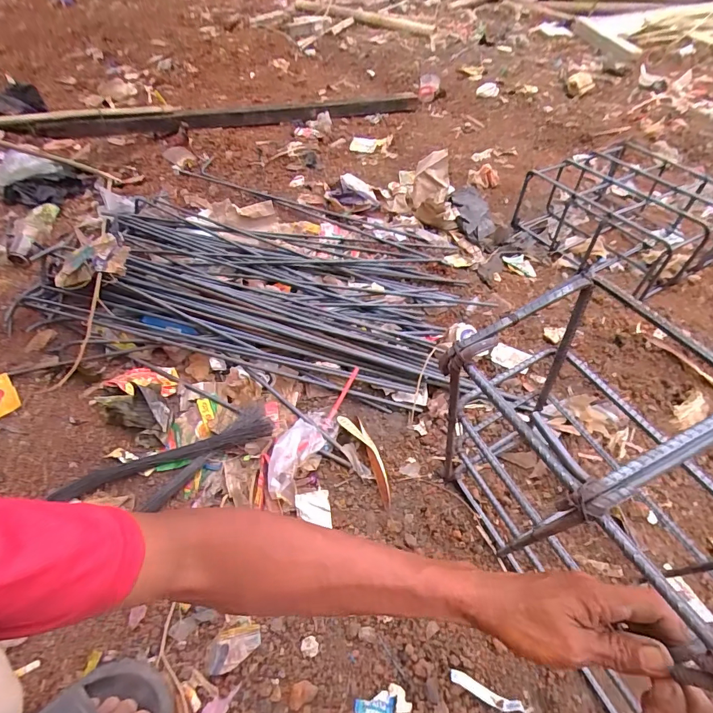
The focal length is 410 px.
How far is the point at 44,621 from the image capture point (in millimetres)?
235

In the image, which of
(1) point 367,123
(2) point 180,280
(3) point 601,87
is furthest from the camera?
(3) point 601,87

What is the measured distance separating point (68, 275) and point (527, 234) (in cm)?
108.6

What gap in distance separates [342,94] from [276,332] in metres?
1.68

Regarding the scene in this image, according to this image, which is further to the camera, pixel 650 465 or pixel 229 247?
pixel 229 247

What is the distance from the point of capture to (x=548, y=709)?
0.48 m

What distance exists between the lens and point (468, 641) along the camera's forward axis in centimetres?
51.9

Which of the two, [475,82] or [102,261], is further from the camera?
[475,82]

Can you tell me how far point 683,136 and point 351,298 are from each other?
4.970 feet

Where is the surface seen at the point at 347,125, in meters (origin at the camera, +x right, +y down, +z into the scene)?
(-0.037, -0.920, 1.646)

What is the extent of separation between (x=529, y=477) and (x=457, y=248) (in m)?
0.60

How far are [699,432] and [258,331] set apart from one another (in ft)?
2.30

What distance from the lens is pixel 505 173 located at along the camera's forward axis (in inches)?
54.11

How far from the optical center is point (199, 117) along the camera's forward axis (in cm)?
149.8

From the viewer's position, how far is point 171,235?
3.441ft

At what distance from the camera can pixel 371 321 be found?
0.85m

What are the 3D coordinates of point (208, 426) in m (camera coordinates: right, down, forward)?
(-0.247, 0.118, 0.692)

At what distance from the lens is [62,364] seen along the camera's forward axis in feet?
2.69

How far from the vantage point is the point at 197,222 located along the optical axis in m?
1.08

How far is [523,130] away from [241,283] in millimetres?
1378

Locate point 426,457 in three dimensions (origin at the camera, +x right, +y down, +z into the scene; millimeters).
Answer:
(116, 168, 686)

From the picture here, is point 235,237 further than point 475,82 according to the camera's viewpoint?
No

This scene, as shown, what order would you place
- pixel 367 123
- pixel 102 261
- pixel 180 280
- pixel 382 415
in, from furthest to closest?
pixel 367 123 → pixel 180 280 → pixel 102 261 → pixel 382 415
